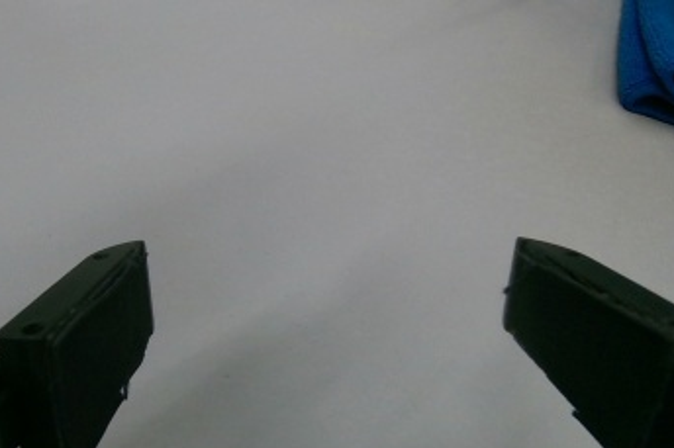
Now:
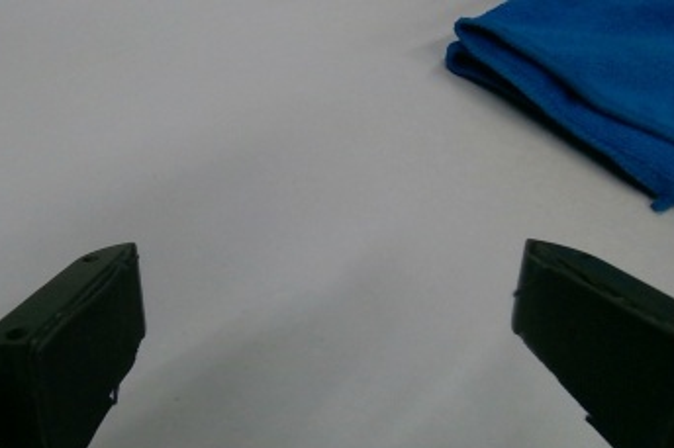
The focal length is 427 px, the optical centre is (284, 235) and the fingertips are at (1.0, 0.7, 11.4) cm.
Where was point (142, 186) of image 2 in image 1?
[154, 190]
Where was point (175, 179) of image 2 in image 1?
[187, 182]
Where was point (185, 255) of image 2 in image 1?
[196, 255]
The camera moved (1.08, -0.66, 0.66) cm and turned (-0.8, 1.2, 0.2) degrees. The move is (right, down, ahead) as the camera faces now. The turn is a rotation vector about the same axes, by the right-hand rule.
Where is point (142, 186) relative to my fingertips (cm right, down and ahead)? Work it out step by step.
Same point in image 1: (154, 190)
Lens distortion: small
Without the rotation = (154, 190) rotated by (0.8, -1.2, -0.2) degrees = (144, 184)
Parallax in x = 144 − 142 = 2 px, too small to triangulate
Estimated depth ≈ 16.9 cm
Right of the camera = (x − centre x) × depth ÷ focal length = (142 − 284) × 16.9 ÷ 427 = -5.6 cm
Down from the camera = (y − centre y) × depth ÷ focal length = (186 − 235) × 16.9 ÷ 427 = -1.9 cm
Offset = (right, down, depth) − fingertips = (-5.6, -1.9, 16.9) − (1.0, 0.7, 11.4) = (-6.6, -2.6, 5.5) cm
Between the fingers? no
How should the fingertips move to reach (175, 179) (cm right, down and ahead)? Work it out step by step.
Same point in image 1: (187, 182)
Lens distortion: small
Without the rotation = (187, 182) rotated by (0.8, -1.2, -0.2) degrees = (177, 176)
Parallax in y = 176 − 179 = -3 px, too small to triangulate
Estimated depth ≈ 17.2 cm
Right of the camera = (x − centre x) × depth ÷ focal length = (175 − 284) × 17.2 ÷ 427 = -4.4 cm
Down from the camera = (y − centre y) × depth ÷ focal length = (179 − 235) × 17.2 ÷ 427 = -2.3 cm
Offset = (right, down, depth) − fingertips = (-4.4, -2.3, 17.2) − (1.0, 0.7, 11.4) = (-5.4, -3.0, 5.8) cm
Between the fingers? no
